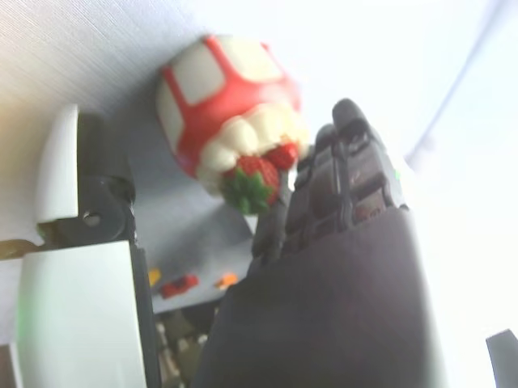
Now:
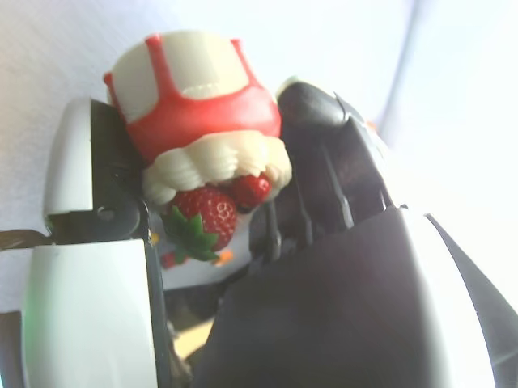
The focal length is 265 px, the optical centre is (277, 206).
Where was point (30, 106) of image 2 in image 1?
[8, 162]
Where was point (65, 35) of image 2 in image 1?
[58, 78]
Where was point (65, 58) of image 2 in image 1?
[58, 106]
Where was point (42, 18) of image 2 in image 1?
[23, 56]
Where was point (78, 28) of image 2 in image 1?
[77, 69]
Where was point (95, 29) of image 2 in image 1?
[102, 69]
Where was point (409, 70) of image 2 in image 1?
[456, 108]
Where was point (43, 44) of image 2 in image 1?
[25, 90]
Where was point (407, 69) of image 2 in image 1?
[453, 107]
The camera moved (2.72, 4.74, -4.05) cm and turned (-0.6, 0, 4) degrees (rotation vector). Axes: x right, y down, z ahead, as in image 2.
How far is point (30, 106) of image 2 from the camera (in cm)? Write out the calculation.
In image 1: (8, 162)
Lens distortion: too large to triangulate
Estimated depth ~ 15.3 cm
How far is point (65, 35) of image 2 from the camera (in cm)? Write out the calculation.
In image 1: (58, 78)
Lens distortion: small
Corrected for the turn = (58, 78) rotated by (0.6, 0, -4) degrees = (48, 90)
Parallax in y = 90 - 35 = 55 px
Pixels from centre = 90 - 206 = -116 px
Depth = (focal length * move down - pixels from centre * move ahead) / parallax = (265 * 4.74 - (-116) * (-4.05)) / 55 = (1256.1 - 469.8) / 55 = 786.3 / 55 = 14.3 cm
